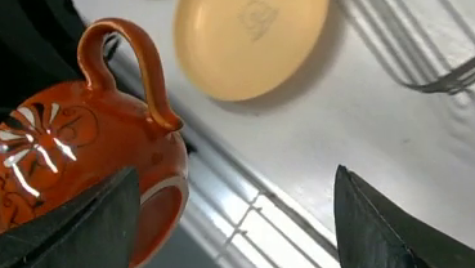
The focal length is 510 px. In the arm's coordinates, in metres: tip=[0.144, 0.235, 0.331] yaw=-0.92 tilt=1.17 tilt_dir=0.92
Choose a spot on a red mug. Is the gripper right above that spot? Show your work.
Red mug: pixel (77, 132)
Where the gripper would land: (459, 212)
Gap right in the picture: about -0.060 m
Gap up in the picture: about 0.018 m
Picture right, in the arm's axes = (cos(yaw), sin(yaw)) = (cos(-0.92), sin(-0.92)) = (0.606, -0.796)
Picture up, in the arm's axes = (-sin(yaw), cos(yaw)) = (0.796, 0.606)
Move = gap right * picture right + gap up * picture up = -0.060 * (0.606, -0.796) + 0.018 * (0.796, 0.606) = (-0.022, 0.059) m
Goal = tip + move = (0.144, 0.235) + (-0.022, 0.059) = (0.122, 0.294) m
Distance to move = sqrt((-0.022)^2 + 0.059^2) = 0.063 m
Lined up (within 0.02 m)? 0.063 >= 0.02, so no
